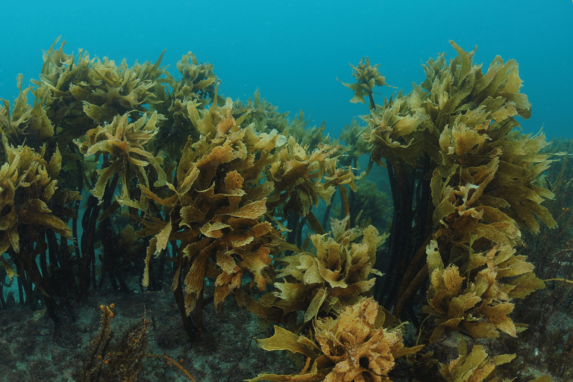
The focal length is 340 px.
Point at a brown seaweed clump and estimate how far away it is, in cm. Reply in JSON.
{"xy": [467, 176], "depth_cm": 98.4}
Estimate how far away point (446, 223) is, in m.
0.979
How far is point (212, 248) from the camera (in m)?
0.994
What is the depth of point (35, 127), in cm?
126.2
